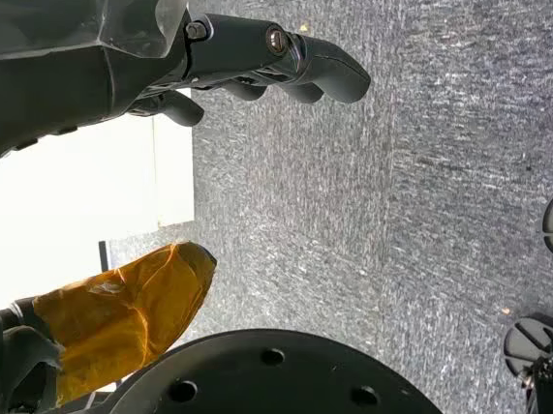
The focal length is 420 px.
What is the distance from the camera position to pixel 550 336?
0.506 metres

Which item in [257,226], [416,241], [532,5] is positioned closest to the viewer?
[532,5]

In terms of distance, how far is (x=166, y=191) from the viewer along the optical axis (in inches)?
50.55

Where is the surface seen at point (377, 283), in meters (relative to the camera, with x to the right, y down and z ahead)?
(0.171, 0.132, 0.738)

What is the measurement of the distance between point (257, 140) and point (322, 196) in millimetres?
225

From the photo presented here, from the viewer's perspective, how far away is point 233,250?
1.121m

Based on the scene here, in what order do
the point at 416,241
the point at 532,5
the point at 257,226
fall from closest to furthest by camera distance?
the point at 532,5 → the point at 416,241 → the point at 257,226

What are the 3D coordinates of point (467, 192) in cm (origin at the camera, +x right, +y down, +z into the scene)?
(25.0, -1.9, 57.2)

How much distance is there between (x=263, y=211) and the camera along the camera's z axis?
968mm

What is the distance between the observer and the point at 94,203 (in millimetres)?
1157

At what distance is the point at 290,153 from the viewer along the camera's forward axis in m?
0.854

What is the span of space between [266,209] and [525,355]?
56.6cm

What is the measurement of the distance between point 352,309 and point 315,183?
0.247 meters

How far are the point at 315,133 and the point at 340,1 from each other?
0.223 metres

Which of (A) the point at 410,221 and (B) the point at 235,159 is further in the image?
(B) the point at 235,159

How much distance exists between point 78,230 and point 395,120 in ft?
3.032

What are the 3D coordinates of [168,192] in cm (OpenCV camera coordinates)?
(-33.9, -4.7, 128.7)

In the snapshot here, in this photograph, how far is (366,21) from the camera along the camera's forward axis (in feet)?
2.119

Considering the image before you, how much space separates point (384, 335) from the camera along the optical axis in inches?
29.39

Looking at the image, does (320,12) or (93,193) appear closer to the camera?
(320,12)

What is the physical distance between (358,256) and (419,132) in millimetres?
251

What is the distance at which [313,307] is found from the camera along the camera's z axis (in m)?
0.894

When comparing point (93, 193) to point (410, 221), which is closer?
point (410, 221)
